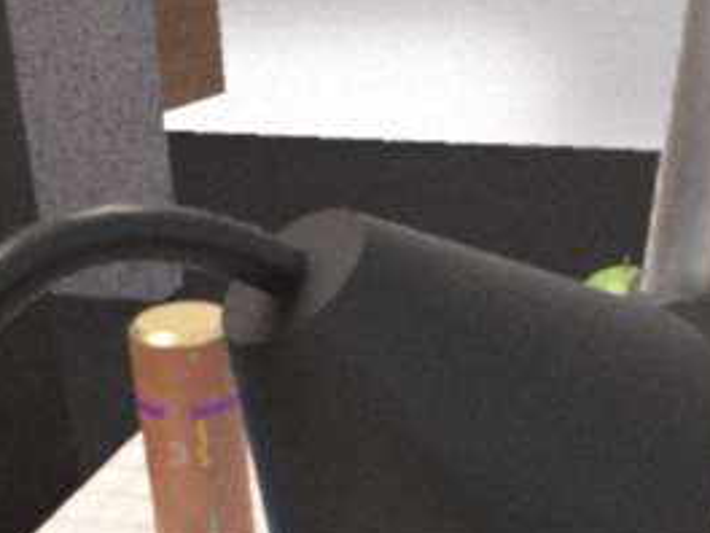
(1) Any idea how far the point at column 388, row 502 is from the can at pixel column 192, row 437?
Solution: Around 16.3 inches
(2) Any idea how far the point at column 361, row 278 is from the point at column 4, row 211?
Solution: Around 34.9 inches
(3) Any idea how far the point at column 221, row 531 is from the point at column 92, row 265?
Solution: Around 18.0 inches
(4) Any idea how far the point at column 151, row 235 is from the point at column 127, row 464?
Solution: Around 23.3 inches
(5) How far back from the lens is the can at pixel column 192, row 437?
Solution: Around 27.4 inches
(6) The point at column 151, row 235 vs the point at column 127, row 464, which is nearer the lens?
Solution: The point at column 151, row 235
